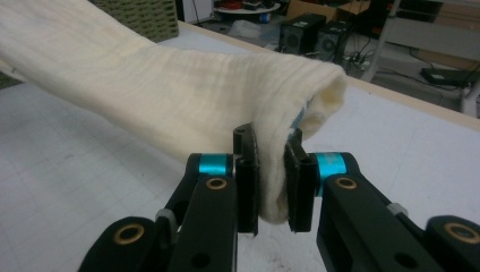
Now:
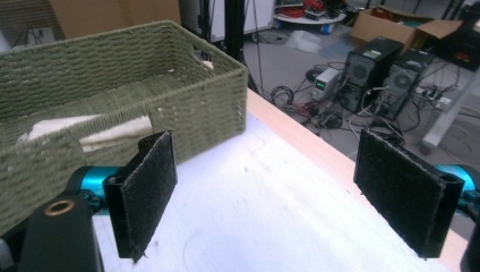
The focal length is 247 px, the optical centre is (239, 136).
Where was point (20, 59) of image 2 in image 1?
out of view
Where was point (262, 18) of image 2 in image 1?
[202, 10]
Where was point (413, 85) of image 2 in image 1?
[338, 47]
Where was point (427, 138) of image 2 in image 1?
hidden
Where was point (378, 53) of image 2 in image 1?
[305, 23]
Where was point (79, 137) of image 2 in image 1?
out of view
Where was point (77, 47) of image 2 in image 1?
out of view
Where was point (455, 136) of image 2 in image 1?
hidden
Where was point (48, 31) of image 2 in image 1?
out of view
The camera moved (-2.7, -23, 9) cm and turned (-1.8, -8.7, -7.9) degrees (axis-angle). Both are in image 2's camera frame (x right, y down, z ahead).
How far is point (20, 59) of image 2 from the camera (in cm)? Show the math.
In image 1: out of view, so can't triangulate
Estimated depth ≈ 39.0 cm
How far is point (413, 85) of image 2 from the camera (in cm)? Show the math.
In image 1: (338, 47)
Lens distortion: small
With the camera's turn undone = (338, 47) rotated by (1.8, 8.7, 7.9) degrees = (400, 49)
Disparity in y = 49 − 85 = -36 px
Pixels from centre = 49 − 136 = -87 px
Depth = (focal length × move down − pixels from centre × move ahead) / disparity = (247 × (-23) − (-87) × 9) / (-36) = (-5681 − (-783)) / (-36) = -4898 / (-36) = 136.1 cm
